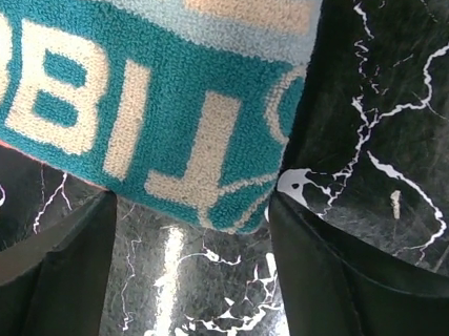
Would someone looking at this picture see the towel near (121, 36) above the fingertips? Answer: Yes.
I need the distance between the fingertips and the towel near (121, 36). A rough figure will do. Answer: 63 mm.
